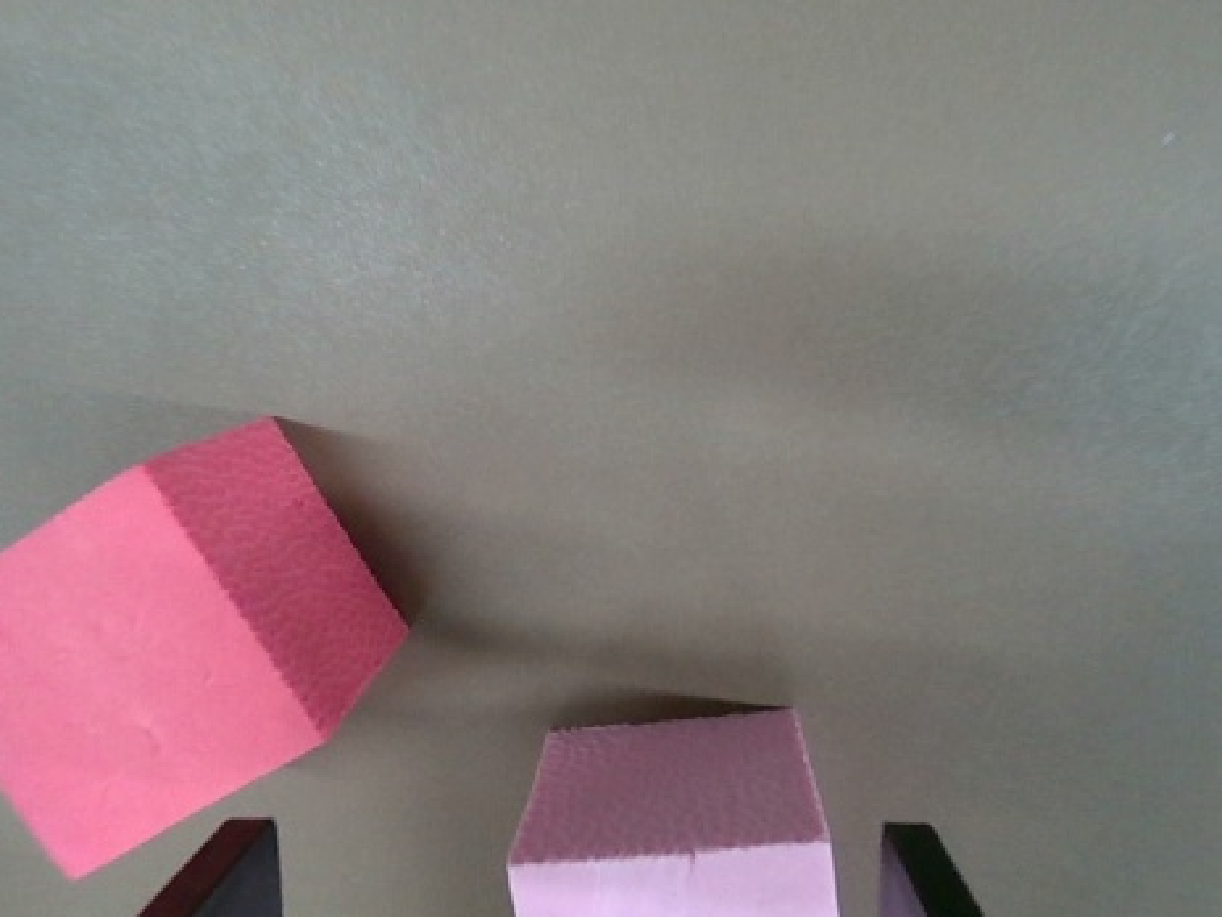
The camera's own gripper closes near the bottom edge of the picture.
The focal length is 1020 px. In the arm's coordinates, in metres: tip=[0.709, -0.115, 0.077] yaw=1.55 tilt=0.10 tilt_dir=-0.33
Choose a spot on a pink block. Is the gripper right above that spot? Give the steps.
Pink block: at (675, 907)
Where the gripper would land: (610, 693)
Gap right in the image ≈ 0.015 m
Gap up in the image ≈ -0.020 m
Image right, in the arm's axes = (cos(yaw), sin(yaw)) = (cos(1.55), sin(1.55)) = (0.021, 1.000)
Image up, in the arm's axes = (-sin(yaw), cos(yaw)) = (-1.000, 0.021)
Move = gap right × image right + gap up × image up = 0.015 × (0.021, 1.000) + (-0.020) × (-1.000, 0.021) = (0.020, 0.015) m
New position = tip + move = (0.709, -0.115) + (0.020, 0.015) = (0.729, -0.100) m
Distance to move = √(0.020² + 0.015²) = 0.025 m
Lined up (within 0.02 m)? 0.025 ≥ 0.02, so no
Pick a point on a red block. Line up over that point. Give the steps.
Red block: at (151, 644)
Where the gripper would land: (610, 693)
Gap right in the image ≈ -0.079 m
Gap up in the image ≈ 0.033 m
Image right, in the arm's axes = (cos(yaw), sin(yaw)) = (cos(1.55), sin(1.55)) = (0.021, 1.000)
Image up, in the arm's axes = (-sin(yaw), cos(yaw)) = (-1.000, 0.021)
Move = gap right × image right + gap up × image up = -0.079 × (0.021, 1.000) + 0.033 × (-1.000, 0.021) = (-0.035, -0.078) m
New position = tip + move = (0.709, -0.115) + (-0.035, -0.078) = (0.674, -0.193) m
Distance to move = √((-0.035)² + (-0.078)²) = 0.085 m
Lined up already (within 0.02 m)? 0.085 ≥ 0.02, so no
